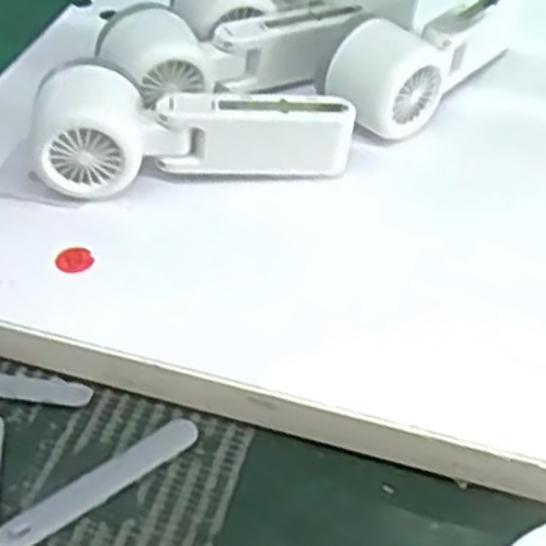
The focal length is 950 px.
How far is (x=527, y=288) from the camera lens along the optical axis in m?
0.525

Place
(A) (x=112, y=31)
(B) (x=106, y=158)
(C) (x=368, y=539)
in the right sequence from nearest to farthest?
1. (C) (x=368, y=539)
2. (B) (x=106, y=158)
3. (A) (x=112, y=31)

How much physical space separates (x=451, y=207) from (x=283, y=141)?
10.5 cm

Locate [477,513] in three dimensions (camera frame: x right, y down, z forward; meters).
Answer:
(0.085, 0.100, 0.401)

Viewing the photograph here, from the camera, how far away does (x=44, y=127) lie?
487mm

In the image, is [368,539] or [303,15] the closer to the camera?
[368,539]

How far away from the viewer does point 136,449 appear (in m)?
0.417

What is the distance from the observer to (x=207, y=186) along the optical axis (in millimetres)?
505

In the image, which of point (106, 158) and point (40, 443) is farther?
point (106, 158)

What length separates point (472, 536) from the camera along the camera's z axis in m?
0.393

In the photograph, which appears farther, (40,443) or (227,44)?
(227,44)

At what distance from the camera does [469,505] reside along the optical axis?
40.4 centimetres

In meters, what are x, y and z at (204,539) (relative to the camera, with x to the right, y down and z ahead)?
(-0.028, 0.107, 0.386)

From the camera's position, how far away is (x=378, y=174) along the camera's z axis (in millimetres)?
530

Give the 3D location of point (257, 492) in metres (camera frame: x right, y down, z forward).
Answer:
(-0.007, 0.092, 0.403)

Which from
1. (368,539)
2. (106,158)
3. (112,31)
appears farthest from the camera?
(112,31)

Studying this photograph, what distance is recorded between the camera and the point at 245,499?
0.400 m

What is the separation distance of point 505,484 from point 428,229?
170 mm

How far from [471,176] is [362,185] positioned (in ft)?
0.210

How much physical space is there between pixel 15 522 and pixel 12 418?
0.185 feet

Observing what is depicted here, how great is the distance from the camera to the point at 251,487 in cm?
40.5

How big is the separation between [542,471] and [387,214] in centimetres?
18.0

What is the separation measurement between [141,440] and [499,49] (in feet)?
1.223
